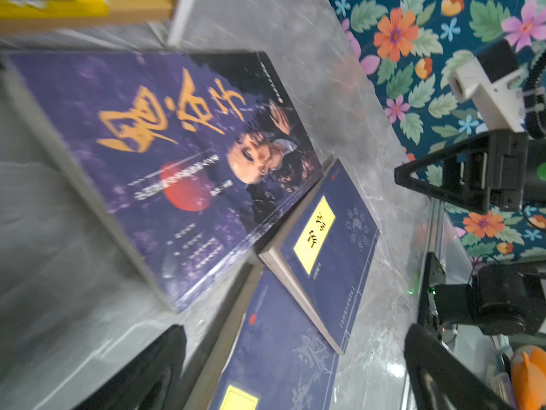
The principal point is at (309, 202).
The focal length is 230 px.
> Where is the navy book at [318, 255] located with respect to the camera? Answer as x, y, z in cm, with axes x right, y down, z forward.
(2.1, 4.6, 23.3)
